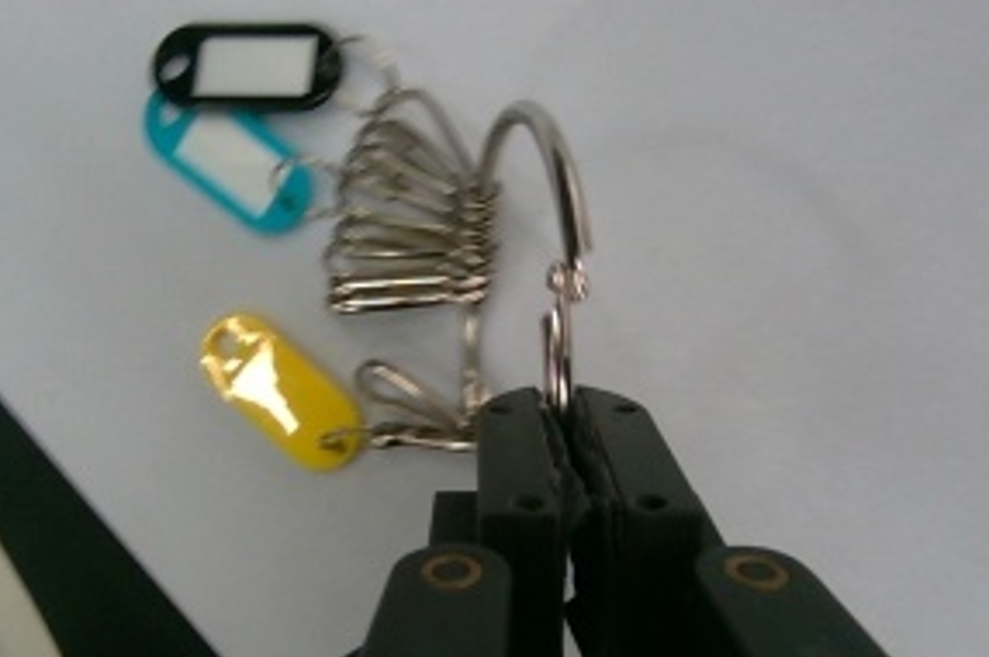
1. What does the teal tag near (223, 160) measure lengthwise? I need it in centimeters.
4.7 cm
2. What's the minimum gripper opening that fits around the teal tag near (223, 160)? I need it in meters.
0.023 m
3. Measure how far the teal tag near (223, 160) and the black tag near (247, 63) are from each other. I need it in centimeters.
2.3 cm
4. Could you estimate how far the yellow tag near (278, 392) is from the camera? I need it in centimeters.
18.2 cm
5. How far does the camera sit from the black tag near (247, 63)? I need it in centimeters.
17.7 cm
